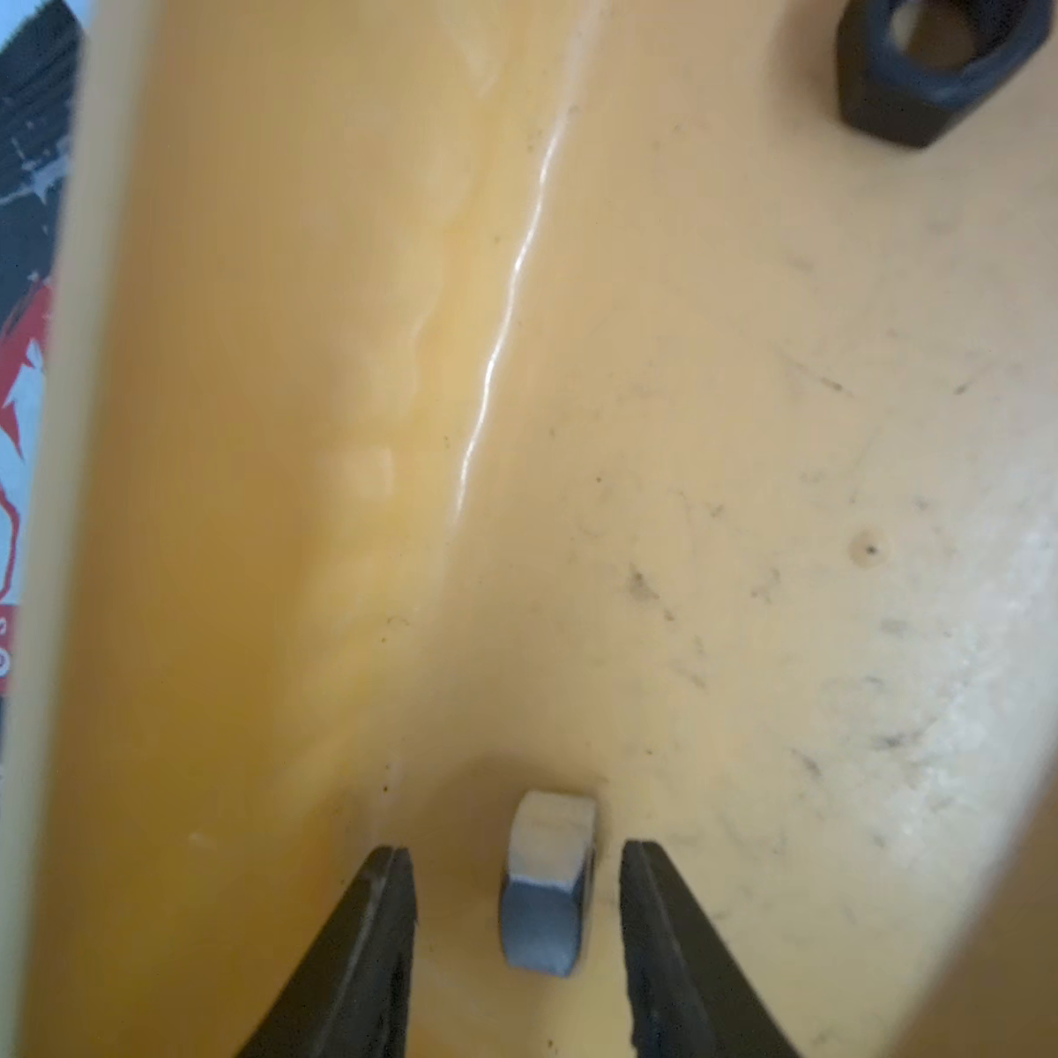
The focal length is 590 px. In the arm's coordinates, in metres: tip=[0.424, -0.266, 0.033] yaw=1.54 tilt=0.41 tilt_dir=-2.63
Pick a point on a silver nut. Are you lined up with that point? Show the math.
Silver nut: at (547, 884)
Where the gripper would land: (498, 849)
Offset right in the picture ≈ 0.009 m
Offset up in the picture ≈ -0.001 m
Picture right, in the arm's axes = (cos(yaw), sin(yaw)) = (cos(1.54), sin(1.54)) = (0.031, 1.000)
Picture up, in the arm's axes = (-sin(yaw), cos(yaw)) = (-1.000, 0.031)
Move = offset right × picture right + offset up × picture up = 0.009 × (0.031, 1.000) + (-0.001) × (-1.000, 0.031) = (0.001, 0.009) m
Goal = tip + move = (0.424, -0.266) + (0.001, 0.009) = (0.425, -0.257) m
Length of the move = √(0.001² + 0.009²) = 0.009 m
Lined up (within 0.02 m)? 0.009 < 0.02, so yes
